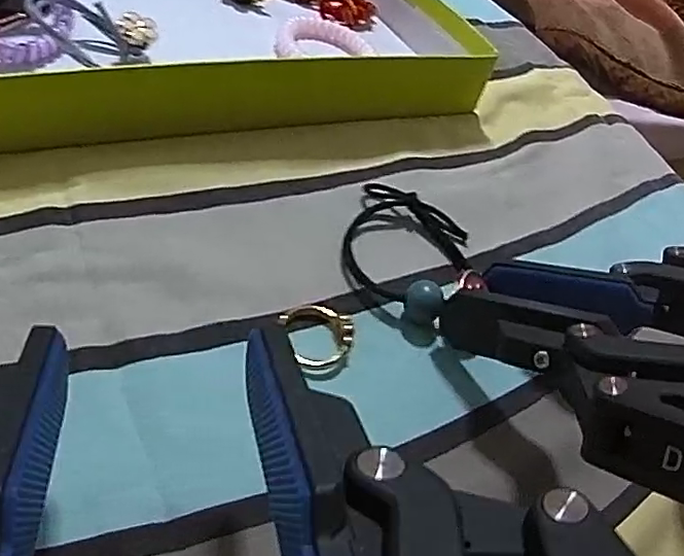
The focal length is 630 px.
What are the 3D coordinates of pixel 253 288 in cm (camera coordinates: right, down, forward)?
(-2.6, 0.3, 18.9)

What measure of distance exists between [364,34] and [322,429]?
27.3 centimetres

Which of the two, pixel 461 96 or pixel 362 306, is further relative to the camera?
pixel 461 96

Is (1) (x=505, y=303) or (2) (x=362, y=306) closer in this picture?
(1) (x=505, y=303)

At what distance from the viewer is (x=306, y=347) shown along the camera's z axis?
182 millimetres

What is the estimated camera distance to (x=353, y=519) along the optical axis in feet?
0.265

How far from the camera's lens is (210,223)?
0.200 metres

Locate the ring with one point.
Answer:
[316, 332]

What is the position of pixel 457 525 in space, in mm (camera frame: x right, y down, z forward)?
(16, 31, 76)

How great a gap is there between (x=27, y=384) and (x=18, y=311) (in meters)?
0.081

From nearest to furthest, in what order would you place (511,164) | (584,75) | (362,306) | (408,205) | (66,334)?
(66,334) → (362,306) → (408,205) → (511,164) → (584,75)

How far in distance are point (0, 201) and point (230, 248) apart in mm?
75

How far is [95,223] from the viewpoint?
18.4 cm

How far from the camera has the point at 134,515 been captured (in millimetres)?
134

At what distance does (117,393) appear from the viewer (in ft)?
0.501

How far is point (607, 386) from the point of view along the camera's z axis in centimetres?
13.1

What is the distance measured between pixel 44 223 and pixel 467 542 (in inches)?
6.10

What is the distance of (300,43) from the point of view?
29.2 centimetres
